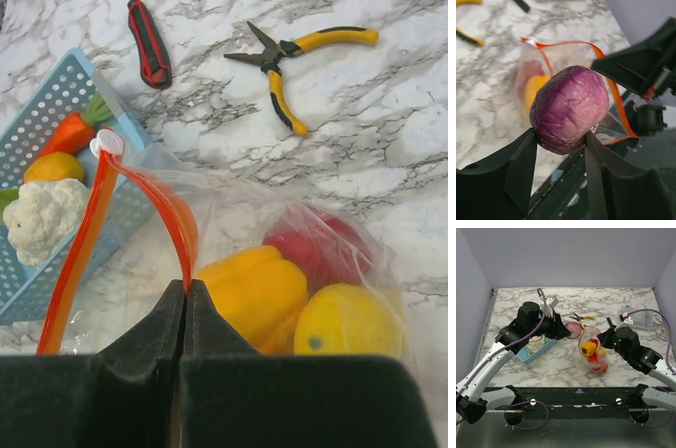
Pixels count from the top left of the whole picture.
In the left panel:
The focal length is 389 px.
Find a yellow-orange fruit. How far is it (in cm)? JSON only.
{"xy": [54, 168], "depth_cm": 47.9}
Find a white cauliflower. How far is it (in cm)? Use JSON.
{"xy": [45, 212], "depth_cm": 43.4}
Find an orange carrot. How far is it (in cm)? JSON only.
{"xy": [69, 133], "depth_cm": 50.4}
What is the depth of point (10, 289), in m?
0.51
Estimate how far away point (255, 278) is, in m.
0.25
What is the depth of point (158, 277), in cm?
43.7
